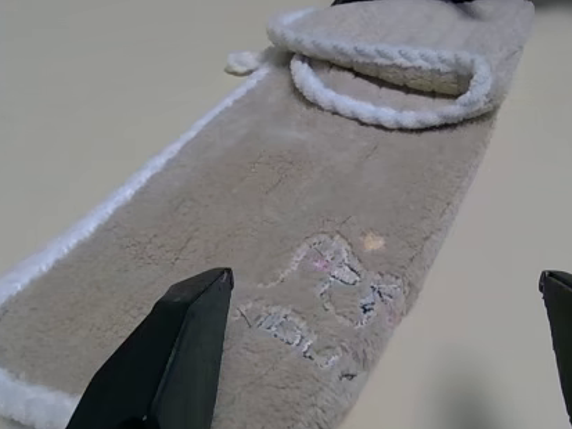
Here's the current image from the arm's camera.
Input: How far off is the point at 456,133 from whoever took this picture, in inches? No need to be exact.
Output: 9 in
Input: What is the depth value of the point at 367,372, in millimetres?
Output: 164 mm
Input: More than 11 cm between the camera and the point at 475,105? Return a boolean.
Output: true
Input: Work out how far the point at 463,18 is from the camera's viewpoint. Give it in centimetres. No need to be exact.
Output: 28 cm
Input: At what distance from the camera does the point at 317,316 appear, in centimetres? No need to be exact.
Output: 16 cm
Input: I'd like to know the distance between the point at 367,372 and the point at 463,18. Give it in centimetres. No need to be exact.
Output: 20 cm
